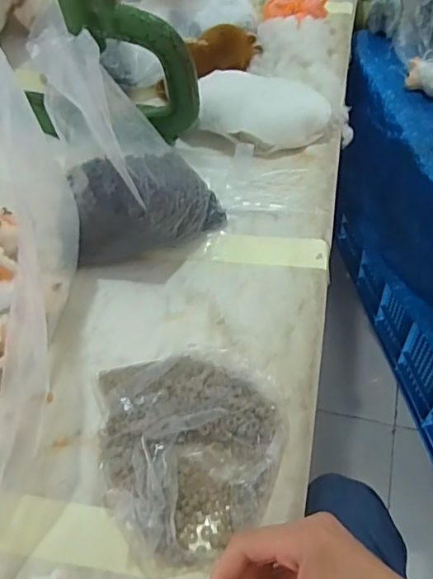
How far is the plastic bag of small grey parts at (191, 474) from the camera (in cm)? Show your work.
Edges: (191, 353), (191, 569)
Actual size ~ 18.2 cm
Size in pixels = 569 - 353 = 216 px
Focal length ~ 510 px
Distance from the camera = focal length * actual size / size in pixels = 510 * 18.2 / 216 = 43.0 cm
